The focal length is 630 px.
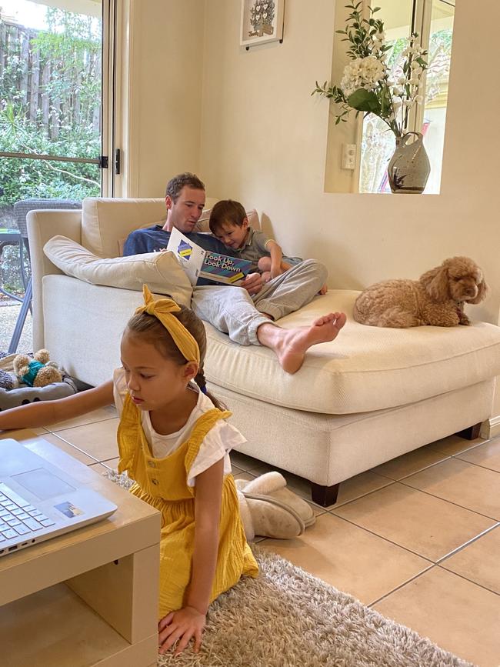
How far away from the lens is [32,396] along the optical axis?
259 cm

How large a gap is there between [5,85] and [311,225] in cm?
167

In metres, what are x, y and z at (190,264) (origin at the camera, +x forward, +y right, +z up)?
(2.61, -0.25, 0.28)

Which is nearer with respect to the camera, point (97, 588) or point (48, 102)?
point (97, 588)

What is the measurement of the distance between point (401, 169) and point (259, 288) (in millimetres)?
874

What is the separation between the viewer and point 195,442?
1.24 m

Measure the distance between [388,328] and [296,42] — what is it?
5.77 feet

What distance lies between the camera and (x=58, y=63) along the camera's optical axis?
3297mm

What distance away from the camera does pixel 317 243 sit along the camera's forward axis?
324 centimetres

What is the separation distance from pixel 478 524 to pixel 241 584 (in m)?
0.82

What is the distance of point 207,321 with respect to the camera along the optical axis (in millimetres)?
2434

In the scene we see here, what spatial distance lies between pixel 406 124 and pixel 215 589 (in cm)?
302

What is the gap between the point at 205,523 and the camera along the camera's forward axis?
1.24m

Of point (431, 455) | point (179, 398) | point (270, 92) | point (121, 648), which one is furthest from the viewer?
point (270, 92)

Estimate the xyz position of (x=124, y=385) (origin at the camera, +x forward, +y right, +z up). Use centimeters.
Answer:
(137, -27, -11)

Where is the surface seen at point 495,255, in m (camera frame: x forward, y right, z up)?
(2.56, 0.99, 0.31)

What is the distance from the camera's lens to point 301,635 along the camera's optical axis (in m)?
1.30

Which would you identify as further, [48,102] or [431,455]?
[48,102]

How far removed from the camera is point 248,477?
210cm

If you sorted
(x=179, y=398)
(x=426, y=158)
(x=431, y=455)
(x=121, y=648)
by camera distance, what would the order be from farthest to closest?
(x=426, y=158)
(x=431, y=455)
(x=179, y=398)
(x=121, y=648)

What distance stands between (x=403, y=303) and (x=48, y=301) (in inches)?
64.2

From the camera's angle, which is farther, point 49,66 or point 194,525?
point 49,66

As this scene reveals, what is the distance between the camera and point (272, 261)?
2.84m
